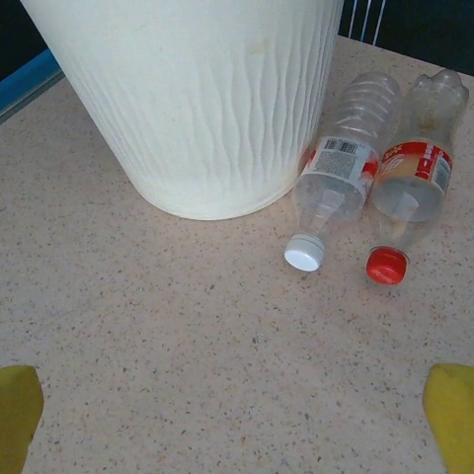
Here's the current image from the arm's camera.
### From this vantage point, how far off is the small plastic bottle near 333,188?
~13.2 inches

### Is my end effector aligned on the small plastic bottle near 333,188 inside 2 inches? Reply YES or NO.
NO

### The cap near 387,262: left or right of the hand?
right

### distance from camera to the cap near 387,262?
~12.1 inches

